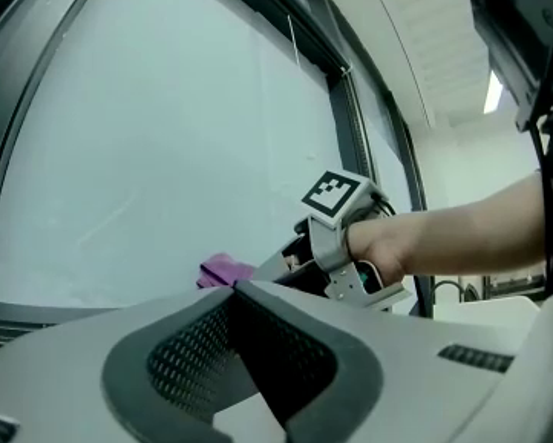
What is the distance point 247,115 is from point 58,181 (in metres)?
0.34

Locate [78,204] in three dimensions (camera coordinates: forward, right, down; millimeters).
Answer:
(191, -207, -10)

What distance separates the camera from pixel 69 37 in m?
0.16

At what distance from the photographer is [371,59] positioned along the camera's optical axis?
151.8 cm

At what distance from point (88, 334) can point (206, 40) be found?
0.49m

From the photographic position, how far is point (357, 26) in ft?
4.13

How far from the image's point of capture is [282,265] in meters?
0.27

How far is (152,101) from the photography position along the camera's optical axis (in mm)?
261

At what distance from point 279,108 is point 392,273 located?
438 millimetres

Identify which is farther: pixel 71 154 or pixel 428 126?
pixel 428 126

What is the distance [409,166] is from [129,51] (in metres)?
2.20

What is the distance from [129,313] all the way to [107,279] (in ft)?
0.61

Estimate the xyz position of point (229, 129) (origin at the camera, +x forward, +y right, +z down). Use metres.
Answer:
(0.374, -0.080, -0.160)

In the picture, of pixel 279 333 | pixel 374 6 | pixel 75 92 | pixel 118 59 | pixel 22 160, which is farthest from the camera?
pixel 374 6

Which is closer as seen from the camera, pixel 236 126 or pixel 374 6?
pixel 236 126

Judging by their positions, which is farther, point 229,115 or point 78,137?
point 229,115

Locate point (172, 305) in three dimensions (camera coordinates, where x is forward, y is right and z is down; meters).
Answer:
(0.088, -0.041, 0.036)

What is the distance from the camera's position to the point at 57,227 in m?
0.17

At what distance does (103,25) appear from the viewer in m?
0.19

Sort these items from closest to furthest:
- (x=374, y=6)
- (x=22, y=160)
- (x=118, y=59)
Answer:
(x=22, y=160)
(x=118, y=59)
(x=374, y=6)

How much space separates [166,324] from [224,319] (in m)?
0.03

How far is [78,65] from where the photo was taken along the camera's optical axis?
17.7 cm

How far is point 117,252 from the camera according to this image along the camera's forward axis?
0.22 meters
